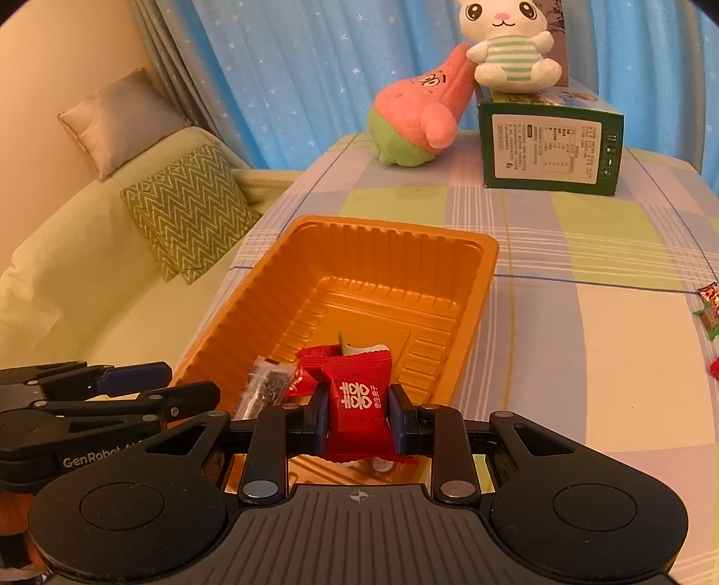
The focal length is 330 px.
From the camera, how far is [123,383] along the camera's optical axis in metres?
0.172

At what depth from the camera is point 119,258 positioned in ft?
3.159

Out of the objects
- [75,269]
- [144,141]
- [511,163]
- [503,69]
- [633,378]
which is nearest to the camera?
[633,378]

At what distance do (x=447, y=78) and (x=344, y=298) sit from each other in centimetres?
39.9

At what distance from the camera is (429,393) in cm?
26.1

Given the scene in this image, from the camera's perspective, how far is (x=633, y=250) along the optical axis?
292 millimetres

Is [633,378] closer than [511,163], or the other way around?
[633,378]

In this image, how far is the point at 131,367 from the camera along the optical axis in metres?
0.179

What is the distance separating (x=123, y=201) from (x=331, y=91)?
786mm

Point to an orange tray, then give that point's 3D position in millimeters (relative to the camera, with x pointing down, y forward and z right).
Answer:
(477,288), at (-16, 238, 87)

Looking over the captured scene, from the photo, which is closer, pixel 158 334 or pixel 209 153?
pixel 158 334

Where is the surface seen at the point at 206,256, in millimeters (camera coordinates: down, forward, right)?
(-185, 1061, -522)

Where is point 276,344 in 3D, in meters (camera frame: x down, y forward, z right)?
(0.034, 0.329, -0.082)

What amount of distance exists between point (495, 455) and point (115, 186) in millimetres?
1295

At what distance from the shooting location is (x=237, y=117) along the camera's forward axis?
1.121 metres

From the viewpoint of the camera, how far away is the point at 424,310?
31.8cm

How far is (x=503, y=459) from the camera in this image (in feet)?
0.236

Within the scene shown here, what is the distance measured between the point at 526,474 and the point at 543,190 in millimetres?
449
